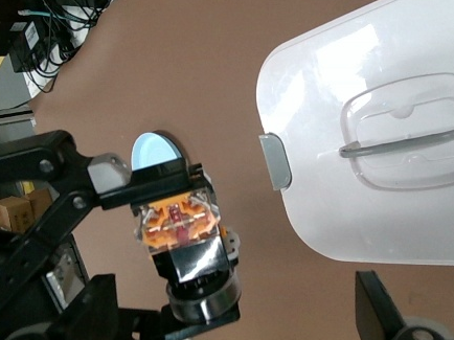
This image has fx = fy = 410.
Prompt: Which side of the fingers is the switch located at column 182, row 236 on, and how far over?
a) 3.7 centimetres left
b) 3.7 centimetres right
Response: a

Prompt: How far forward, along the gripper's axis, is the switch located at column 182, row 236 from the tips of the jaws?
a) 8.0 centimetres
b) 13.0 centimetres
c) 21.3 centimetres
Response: a

